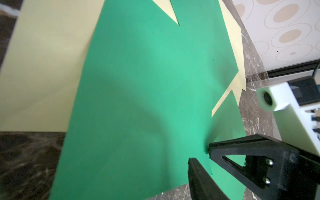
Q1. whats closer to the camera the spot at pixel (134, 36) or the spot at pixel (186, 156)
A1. spot at pixel (134, 36)

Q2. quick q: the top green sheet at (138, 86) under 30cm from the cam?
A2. Yes.

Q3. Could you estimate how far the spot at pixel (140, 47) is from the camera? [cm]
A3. 11.7

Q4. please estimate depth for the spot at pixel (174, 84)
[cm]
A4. 14.1

